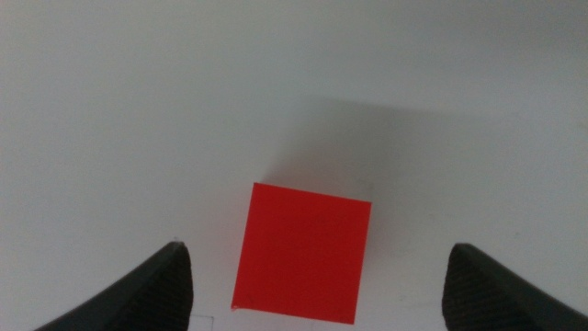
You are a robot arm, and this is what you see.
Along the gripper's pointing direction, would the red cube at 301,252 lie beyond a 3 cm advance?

yes

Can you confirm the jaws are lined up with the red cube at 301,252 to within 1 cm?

no

